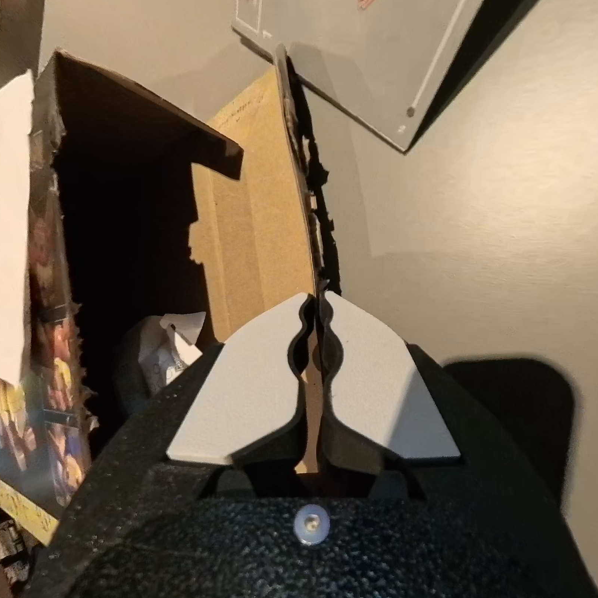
Could you estimate how far the spot at pixel [19, 84] is from the camera?
Options: 154 millimeters | 318 millimeters
154 millimeters
Which has the larger depth value, the spot at pixel [431, 103] or the spot at pixel [587, 311]?
Options: the spot at pixel [431, 103] | the spot at pixel [587, 311]
the spot at pixel [431, 103]
How much distance lies between the spot at pixel [431, 103] and the spot at pixel [456, 241], point to point?
Options: 57 millimeters | 38 millimeters | 25 millimeters
57 millimeters
Find the distance between the spot at pixel [306, 50] and the camera.
Options: 324 millimeters | 152 millimeters
152 millimeters
How far into the scene is the spot at pixel [6, 51], counting from the camera?
Options: 394 millimeters | 724 millimeters
394 millimeters
how far away is the spot at pixel [456, 241] from the camera in this shot
Options: 19 millimeters | 120 millimeters | 35 millimeters | 65 millimeters
120 millimeters
Give the depth of the spot at pixel [540, 468] relative to the camera.
Options: 56 millimeters | 103 millimeters
103 millimeters
